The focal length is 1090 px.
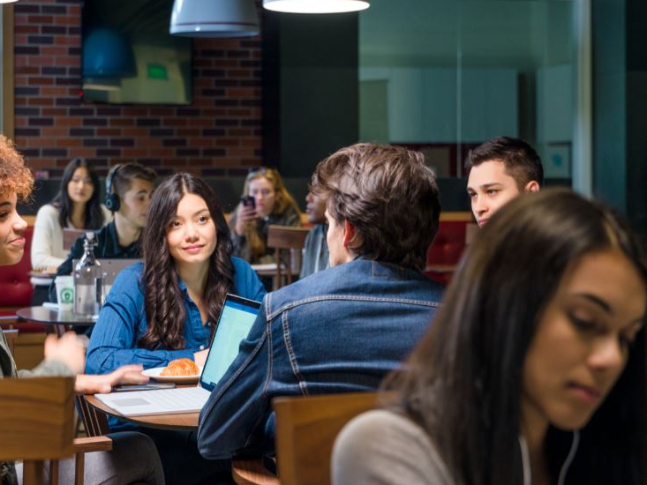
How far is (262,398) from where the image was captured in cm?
204

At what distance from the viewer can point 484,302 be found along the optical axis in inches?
39.9

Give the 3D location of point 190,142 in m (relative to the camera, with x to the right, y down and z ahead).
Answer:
(-1.01, -0.76, 8.27)

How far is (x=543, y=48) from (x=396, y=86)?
1125 millimetres

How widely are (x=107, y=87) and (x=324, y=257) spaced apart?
11.6 feet

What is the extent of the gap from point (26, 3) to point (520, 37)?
143 inches

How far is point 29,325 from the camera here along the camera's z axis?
22.0 feet

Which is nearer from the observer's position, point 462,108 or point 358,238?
point 358,238

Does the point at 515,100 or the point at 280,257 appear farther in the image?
the point at 515,100

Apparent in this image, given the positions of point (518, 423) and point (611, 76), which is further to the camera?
point (611, 76)

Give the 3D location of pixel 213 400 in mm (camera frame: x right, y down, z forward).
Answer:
(-213, 306, 2089)

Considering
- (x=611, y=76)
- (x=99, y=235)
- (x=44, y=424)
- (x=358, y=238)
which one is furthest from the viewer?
(x=611, y=76)

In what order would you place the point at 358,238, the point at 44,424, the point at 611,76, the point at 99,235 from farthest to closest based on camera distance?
the point at 611,76
the point at 99,235
the point at 358,238
the point at 44,424

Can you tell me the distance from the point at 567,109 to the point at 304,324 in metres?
6.39

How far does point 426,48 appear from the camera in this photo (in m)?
7.98

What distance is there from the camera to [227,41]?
8295 mm

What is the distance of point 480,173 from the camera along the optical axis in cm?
321

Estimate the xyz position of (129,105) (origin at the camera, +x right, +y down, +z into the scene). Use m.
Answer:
(-1.45, -1.03, 8.10)

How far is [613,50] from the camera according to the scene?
295 inches

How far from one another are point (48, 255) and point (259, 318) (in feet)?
15.0

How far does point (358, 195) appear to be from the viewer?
212cm

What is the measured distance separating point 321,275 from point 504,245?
1020mm

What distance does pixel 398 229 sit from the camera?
2092 mm
